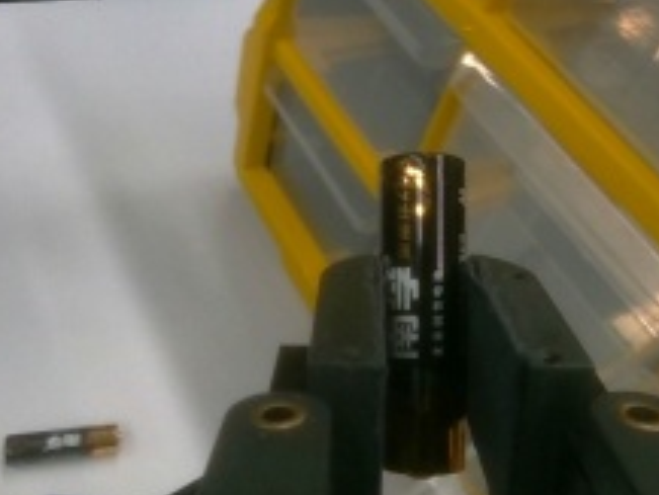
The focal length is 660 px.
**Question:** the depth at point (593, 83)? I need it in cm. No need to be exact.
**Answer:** 20 cm

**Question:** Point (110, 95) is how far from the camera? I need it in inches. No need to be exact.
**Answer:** 18 in

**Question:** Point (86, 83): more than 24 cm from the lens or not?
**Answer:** Yep

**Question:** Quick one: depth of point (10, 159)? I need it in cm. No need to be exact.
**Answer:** 41 cm

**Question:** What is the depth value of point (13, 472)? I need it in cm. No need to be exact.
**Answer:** 30 cm

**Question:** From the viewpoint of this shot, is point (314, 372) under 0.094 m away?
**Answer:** Yep

